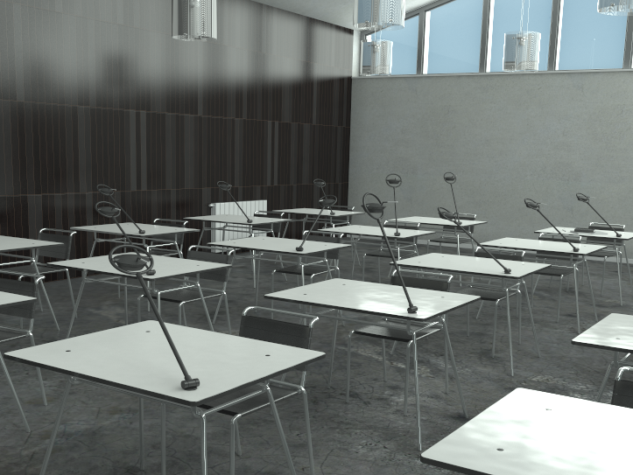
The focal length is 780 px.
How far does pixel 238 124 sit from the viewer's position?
1011 cm

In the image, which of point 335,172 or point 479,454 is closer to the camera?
point 479,454

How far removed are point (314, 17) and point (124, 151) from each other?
13.5 ft

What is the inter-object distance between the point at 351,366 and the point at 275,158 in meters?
6.18

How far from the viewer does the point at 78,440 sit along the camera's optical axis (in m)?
3.70

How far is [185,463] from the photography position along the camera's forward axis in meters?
3.45

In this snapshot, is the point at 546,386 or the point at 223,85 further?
the point at 223,85

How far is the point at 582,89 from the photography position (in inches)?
407

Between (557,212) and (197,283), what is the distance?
712 centimetres

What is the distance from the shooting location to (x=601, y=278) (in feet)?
29.0

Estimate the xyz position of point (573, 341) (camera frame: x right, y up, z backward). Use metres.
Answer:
(1.03, -0.42, -3.07)

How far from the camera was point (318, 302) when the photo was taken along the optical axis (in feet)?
12.4

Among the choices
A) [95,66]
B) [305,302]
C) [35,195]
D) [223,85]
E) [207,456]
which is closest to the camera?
[207,456]

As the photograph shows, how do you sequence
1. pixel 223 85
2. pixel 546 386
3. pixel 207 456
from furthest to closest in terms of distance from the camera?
pixel 223 85 → pixel 546 386 → pixel 207 456

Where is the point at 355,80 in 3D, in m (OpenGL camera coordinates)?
(0.62, 2.46, -12.28)

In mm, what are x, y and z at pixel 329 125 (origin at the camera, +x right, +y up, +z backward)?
(205, 1704, -11885)

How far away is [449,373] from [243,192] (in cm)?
591

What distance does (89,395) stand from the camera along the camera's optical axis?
171 inches

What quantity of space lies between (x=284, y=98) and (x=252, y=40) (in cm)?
98

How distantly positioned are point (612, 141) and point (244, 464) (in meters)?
8.29

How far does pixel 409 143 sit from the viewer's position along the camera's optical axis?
1184 cm

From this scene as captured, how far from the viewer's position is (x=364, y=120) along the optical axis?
12237mm

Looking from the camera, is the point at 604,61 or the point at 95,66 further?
the point at 604,61
